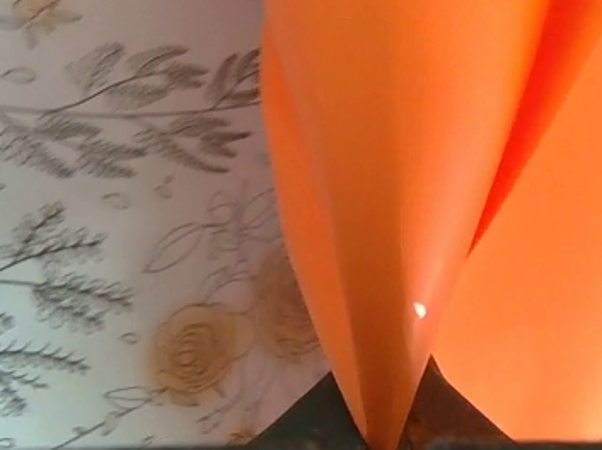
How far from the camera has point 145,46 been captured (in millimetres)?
184

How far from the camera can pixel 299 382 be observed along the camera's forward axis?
22.0 centimetres

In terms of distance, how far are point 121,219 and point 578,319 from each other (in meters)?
0.14

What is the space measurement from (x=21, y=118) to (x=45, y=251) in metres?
0.03

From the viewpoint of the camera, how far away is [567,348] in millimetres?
207

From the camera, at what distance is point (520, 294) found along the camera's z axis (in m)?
0.19

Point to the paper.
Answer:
[529,126]

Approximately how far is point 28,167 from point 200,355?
69 millimetres

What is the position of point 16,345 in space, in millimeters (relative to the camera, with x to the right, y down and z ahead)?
(-67, 29, 167)

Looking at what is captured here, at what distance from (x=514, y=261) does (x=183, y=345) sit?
0.10 meters

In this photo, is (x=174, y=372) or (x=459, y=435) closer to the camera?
(x=459, y=435)

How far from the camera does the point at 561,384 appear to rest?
0.21 meters

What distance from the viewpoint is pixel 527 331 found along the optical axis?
0.20m

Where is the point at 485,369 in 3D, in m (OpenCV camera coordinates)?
(0.054, 0.043, 0.191)

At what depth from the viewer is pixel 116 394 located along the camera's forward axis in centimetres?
18.3

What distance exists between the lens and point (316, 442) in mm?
80

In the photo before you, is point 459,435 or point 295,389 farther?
point 295,389

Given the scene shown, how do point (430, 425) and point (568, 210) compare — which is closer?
point (430, 425)
